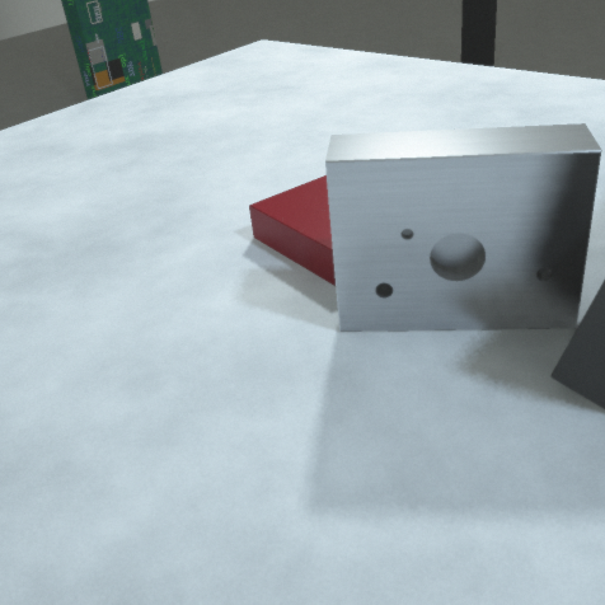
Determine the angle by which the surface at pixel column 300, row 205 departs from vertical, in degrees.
90
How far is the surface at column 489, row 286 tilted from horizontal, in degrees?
90
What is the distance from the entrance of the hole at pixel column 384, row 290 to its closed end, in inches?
0.4
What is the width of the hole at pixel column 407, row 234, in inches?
0.2
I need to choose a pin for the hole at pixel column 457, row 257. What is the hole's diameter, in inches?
0.8
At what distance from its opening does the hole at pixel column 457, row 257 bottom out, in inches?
0.4
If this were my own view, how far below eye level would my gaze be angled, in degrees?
33
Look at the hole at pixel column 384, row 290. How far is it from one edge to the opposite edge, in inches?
0.3
